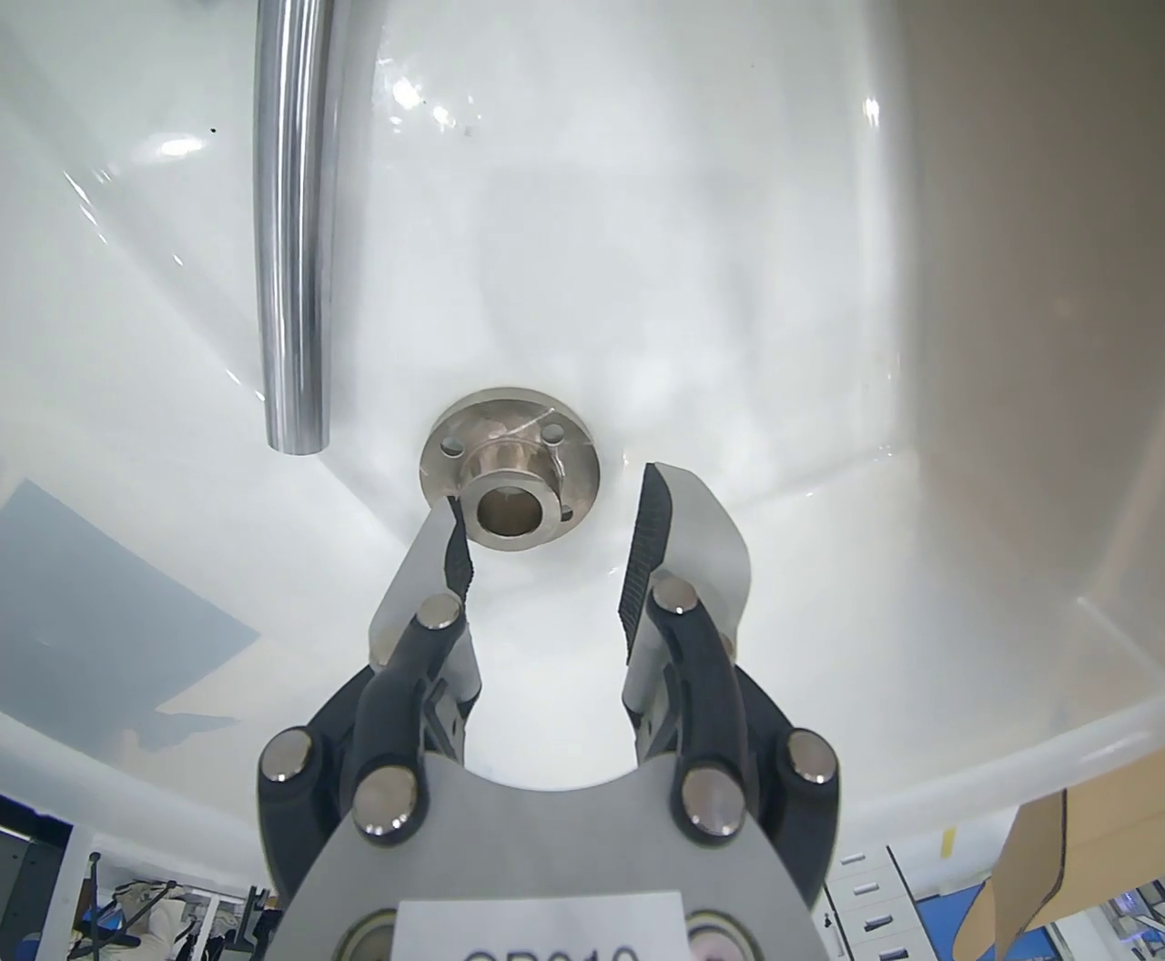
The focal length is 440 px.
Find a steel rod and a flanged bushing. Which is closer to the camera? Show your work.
Steel rod: pixel (292, 227), depth ≈ 9.5 cm
Flanged bushing: pixel (508, 480), depth ≈ 12.1 cm
Compare the depths: 9.5 < 12.1
Closer: steel rod
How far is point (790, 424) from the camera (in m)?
0.144
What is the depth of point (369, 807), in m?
0.053
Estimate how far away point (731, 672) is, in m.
0.072
